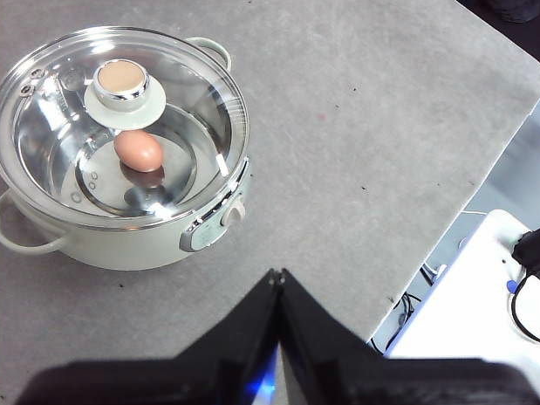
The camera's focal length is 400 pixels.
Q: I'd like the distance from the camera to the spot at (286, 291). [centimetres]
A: About 11.1 centimetres from the camera.
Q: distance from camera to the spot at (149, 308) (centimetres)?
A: About 45.3 centimetres.
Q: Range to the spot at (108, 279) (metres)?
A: Somewhere near 0.459 metres.
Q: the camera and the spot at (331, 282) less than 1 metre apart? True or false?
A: true
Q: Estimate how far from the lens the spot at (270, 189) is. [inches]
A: Its depth is about 21.6 inches.
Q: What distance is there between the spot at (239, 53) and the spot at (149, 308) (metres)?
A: 0.422 metres or so.
